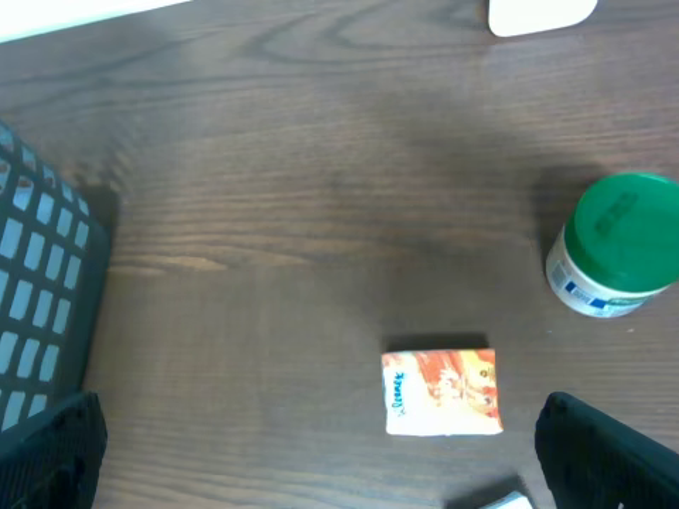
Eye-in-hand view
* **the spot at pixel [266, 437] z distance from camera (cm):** 33.3
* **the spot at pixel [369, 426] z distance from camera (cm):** 32.3
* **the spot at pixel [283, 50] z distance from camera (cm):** 47.4
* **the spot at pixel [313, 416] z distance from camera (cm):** 33.2
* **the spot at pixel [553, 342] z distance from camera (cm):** 32.2
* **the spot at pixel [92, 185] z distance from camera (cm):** 45.3
